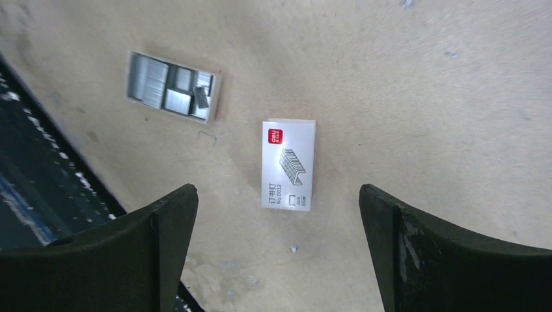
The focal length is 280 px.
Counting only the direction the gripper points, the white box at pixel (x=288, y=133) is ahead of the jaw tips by 3.0 centimeters.
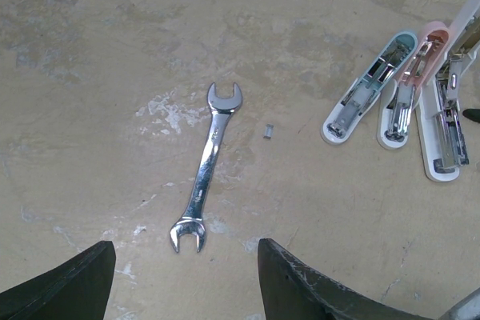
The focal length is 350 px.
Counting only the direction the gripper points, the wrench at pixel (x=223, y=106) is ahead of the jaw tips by 20.7 centimeters.
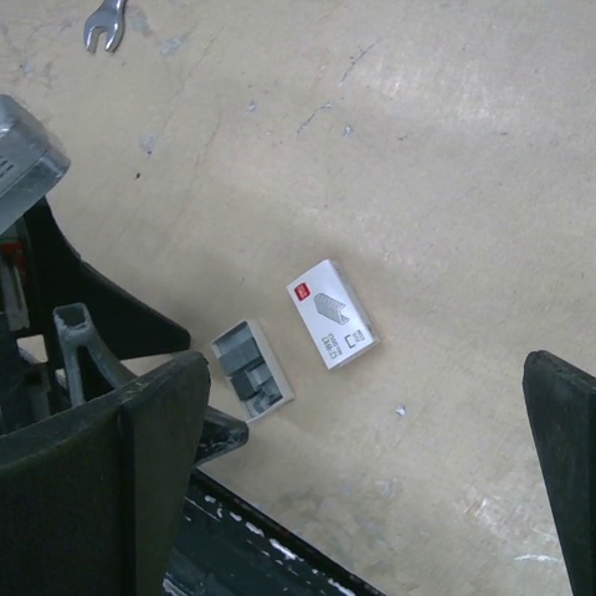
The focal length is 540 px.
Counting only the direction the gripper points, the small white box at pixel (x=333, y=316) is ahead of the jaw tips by 10.0 centimeters.
